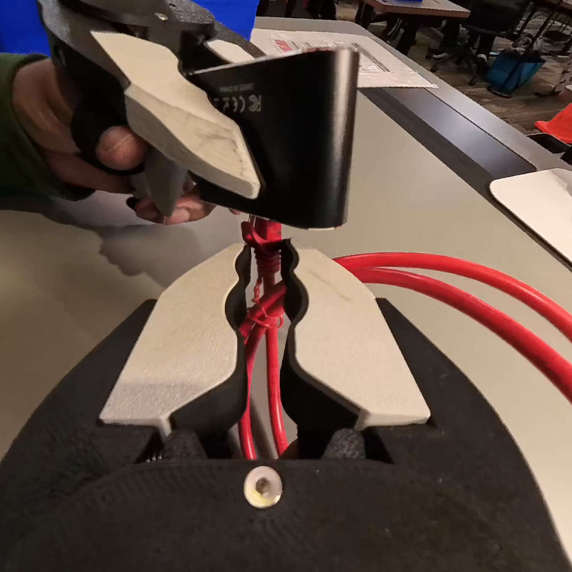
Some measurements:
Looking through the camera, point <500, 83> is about 314.7cm away.
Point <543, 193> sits 36.7cm from the camera.
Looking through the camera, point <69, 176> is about 19.0cm away.
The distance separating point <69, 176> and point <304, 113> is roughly 17.6cm.
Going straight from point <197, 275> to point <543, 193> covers 42.3cm.
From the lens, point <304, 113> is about 8.9cm away.
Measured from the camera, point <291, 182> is 10.1cm away.
